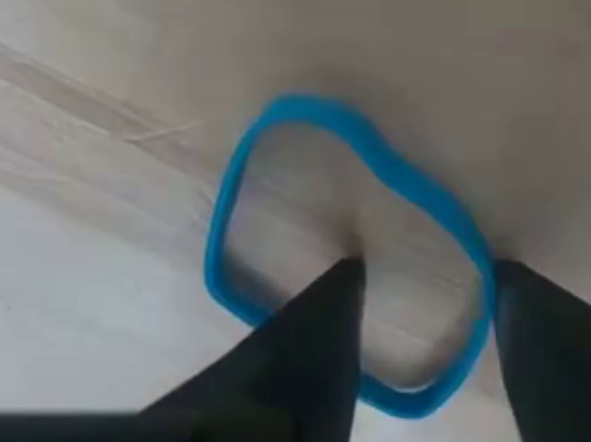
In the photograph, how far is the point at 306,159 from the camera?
0.09 metres

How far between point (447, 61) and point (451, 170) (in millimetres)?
18

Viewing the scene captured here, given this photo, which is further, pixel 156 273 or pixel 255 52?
pixel 156 273

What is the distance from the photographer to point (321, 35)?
3.11 inches

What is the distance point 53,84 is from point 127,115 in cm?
1.0

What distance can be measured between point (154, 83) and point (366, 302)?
5.1cm

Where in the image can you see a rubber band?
(344, 243)

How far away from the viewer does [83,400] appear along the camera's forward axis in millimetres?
126

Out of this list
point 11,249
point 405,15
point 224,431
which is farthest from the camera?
point 11,249

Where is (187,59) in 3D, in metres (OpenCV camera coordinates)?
(-0.014, -0.022, 0.083)

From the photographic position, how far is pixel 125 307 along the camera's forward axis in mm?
111

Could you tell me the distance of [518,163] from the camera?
88 millimetres

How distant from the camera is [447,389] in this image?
11.6 cm

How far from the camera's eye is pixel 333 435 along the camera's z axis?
0.08 metres

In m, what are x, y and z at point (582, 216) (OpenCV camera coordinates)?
(0.047, -0.001, 0.092)

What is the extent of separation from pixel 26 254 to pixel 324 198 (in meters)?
0.05

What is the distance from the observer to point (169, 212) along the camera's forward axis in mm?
98

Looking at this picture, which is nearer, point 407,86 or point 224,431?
point 224,431
